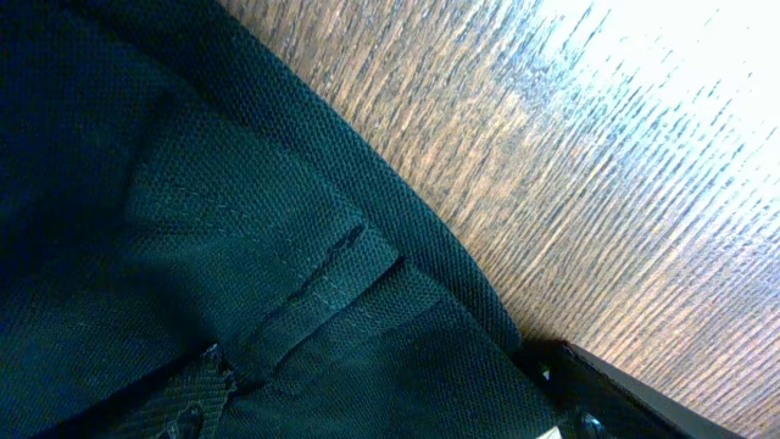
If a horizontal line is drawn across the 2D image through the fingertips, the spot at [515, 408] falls below it.
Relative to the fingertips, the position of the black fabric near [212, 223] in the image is higher.
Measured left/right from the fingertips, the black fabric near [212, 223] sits 3.2cm left.
